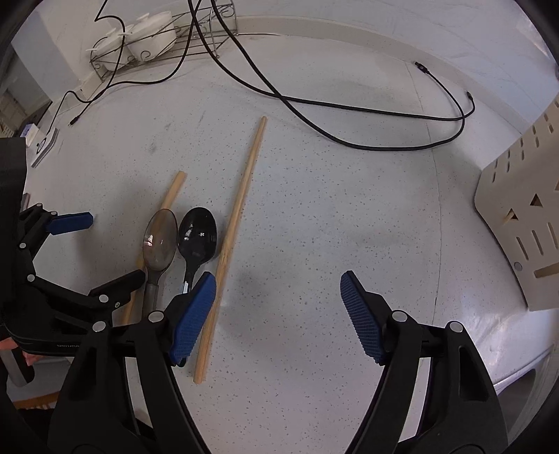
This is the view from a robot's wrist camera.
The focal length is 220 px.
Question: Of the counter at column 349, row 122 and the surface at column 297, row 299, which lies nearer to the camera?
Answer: the surface at column 297, row 299

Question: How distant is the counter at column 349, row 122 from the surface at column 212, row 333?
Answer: about 22.5 centimetres

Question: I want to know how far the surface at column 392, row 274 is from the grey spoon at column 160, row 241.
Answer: about 18.2 centimetres

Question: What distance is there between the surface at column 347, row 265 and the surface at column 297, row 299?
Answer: about 4.4 centimetres

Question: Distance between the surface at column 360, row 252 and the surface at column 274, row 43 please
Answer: about 33.0 centimetres

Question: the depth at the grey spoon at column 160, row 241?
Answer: about 14.9 centimetres

